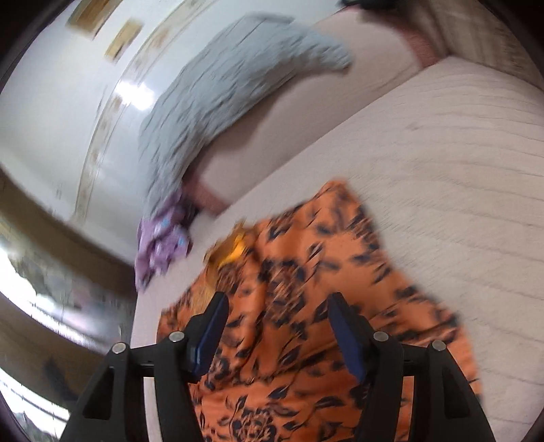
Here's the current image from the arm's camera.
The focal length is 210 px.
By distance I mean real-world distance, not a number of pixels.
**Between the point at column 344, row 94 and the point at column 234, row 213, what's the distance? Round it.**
Approx. 0.38 m

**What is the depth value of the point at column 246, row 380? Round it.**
Approx. 0.21 m

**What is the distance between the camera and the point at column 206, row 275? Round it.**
Approx. 0.39 m

